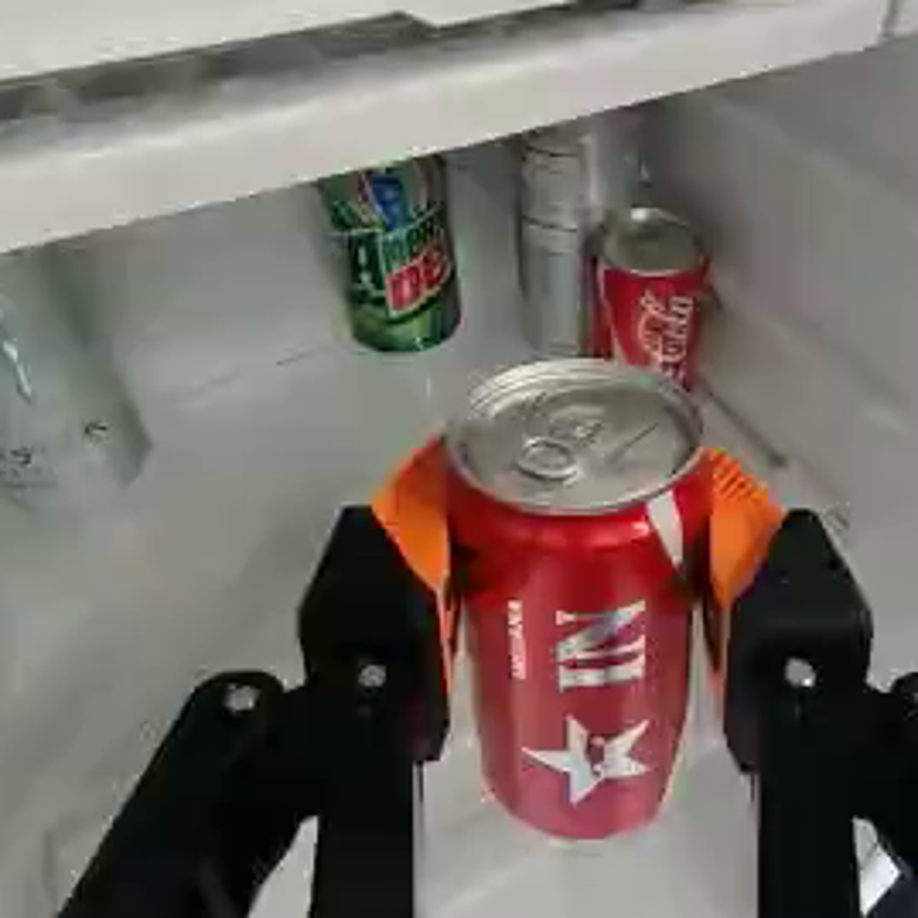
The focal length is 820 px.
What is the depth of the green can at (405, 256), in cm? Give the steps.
Real size ~ 5.4 cm
Opposite edges: (347, 269), (450, 247)
Apparent size = sqrt((450 - 347)**2 + (269 - 247)**2) = 105 px
Distance from the camera = focal length * real size / apparent size = 820 * 5.4 / 105 = 42.2 cm
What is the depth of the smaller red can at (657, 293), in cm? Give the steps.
Real size ~ 5.3 cm
Opposite edges: (594, 283), (705, 302)
Apparent size = sqrt((705 - 594)**2 + (302 - 283)**2) = 113 px
Distance from the camera = focal length * real size / apparent size = 820 * 5.3 / 113 = 38.5 cm
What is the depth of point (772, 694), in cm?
12.5
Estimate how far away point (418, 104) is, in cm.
15.7
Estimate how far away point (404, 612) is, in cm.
13.2
